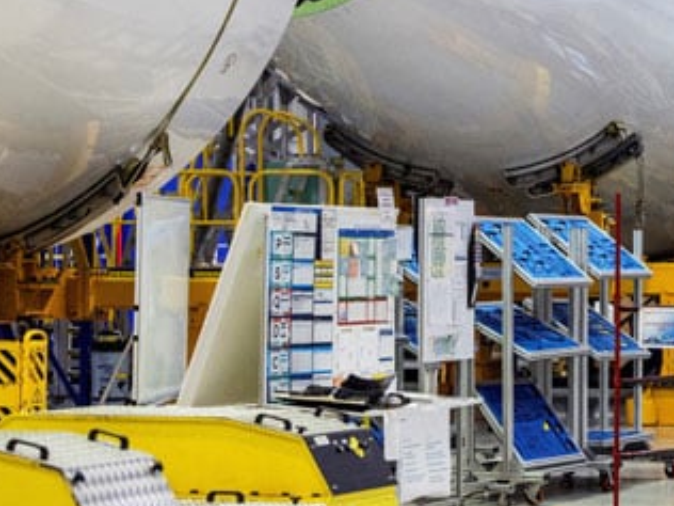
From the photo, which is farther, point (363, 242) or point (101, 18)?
point (363, 242)

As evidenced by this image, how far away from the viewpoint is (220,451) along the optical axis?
7.68 meters

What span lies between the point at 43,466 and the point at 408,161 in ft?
32.5

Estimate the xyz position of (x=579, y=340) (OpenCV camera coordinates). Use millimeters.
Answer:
(1495, 542, 14347)

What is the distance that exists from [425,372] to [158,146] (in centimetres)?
307

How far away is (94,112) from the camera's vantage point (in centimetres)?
954

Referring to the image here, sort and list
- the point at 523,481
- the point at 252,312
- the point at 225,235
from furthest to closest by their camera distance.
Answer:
the point at 225,235 > the point at 523,481 > the point at 252,312

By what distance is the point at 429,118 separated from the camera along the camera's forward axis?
51.0 feet

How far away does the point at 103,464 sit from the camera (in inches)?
260

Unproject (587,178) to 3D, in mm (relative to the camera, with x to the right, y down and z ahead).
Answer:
(1768, -526, 16364)

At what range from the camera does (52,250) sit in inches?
502

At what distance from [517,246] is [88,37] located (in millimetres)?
5639

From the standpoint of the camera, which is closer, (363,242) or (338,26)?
(363,242)

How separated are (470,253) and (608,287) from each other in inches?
119

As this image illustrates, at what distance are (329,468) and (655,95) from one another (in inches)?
344

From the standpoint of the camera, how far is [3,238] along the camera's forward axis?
10.4 m

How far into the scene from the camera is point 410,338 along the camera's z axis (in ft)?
44.6

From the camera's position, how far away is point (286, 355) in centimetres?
1152

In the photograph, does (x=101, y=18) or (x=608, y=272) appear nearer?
(x=101, y=18)

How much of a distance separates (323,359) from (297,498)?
4.24m

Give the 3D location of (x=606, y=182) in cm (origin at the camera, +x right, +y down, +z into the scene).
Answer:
(192, -50, 1648)

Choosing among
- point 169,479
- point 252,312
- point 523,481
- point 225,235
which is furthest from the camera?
point 225,235

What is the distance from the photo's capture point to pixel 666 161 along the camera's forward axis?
54.3ft
